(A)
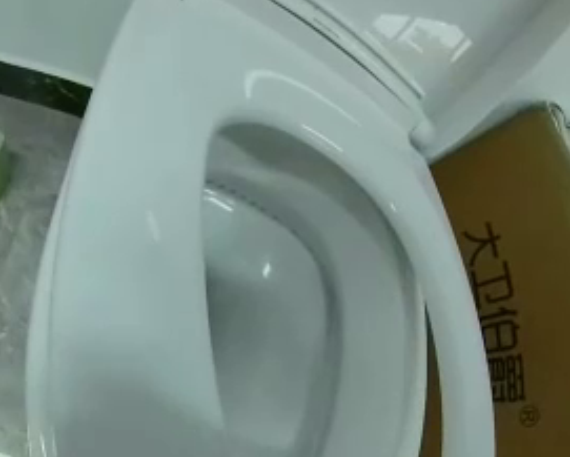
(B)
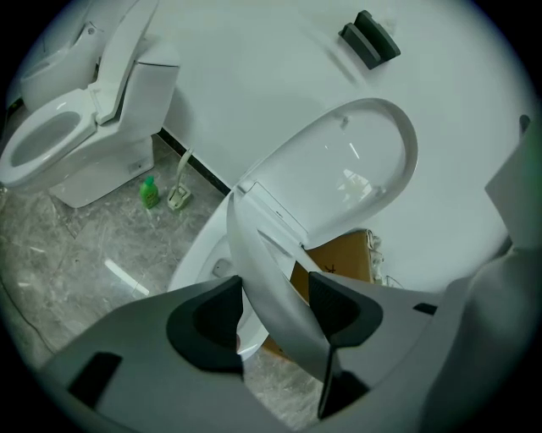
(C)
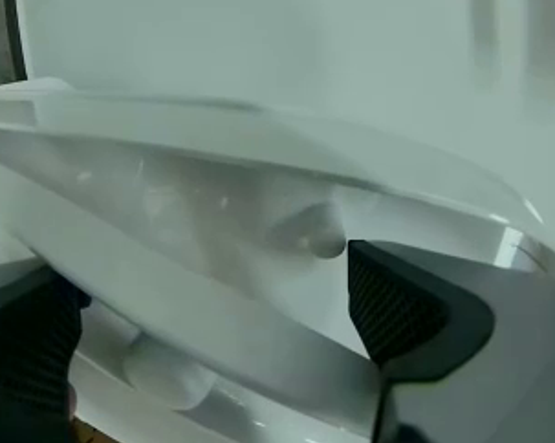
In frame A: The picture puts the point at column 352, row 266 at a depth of 14.5 in.
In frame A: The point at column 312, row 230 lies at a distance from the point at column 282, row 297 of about 3.5 in.
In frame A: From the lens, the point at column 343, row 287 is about 14.7 in away.
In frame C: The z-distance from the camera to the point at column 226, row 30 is 9.6 in.
